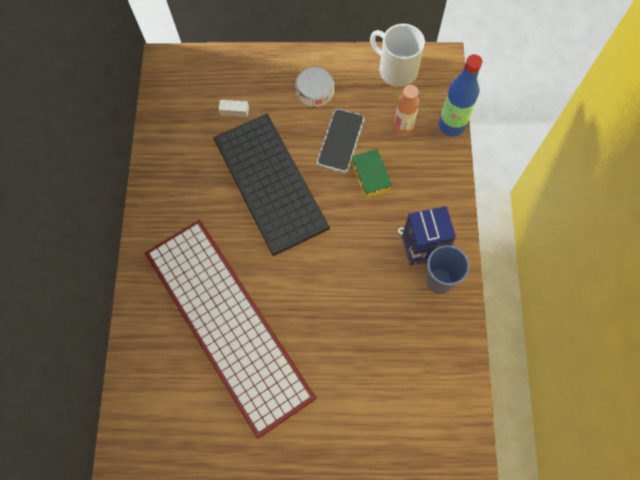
measured distance the cup at (446, 269) to the box at (427, 233) (m): 0.13
measured distance the sponge at (371, 173) to the spot at pixel (277, 245) (m): 0.25
measured distance the spot at pixel (441, 473) to the block at (233, 108) (m): 0.85
measured distance the spot at pixel (247, 162) to the spot at pixel (348, 155) (m): 0.22
measured distance the spot at pixel (483, 214) to the spot at pixel (184, 285) (m): 1.31
